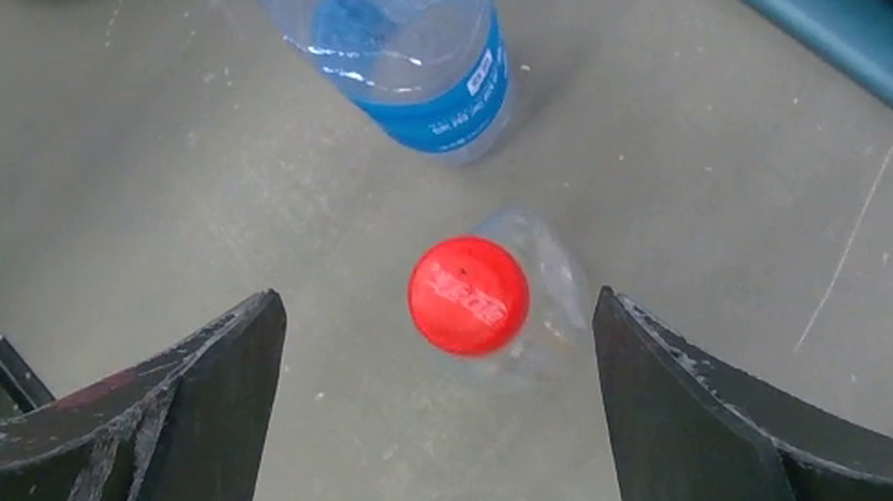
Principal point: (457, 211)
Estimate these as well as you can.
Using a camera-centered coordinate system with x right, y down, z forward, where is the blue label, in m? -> (-0.005, -0.032, 0.264)
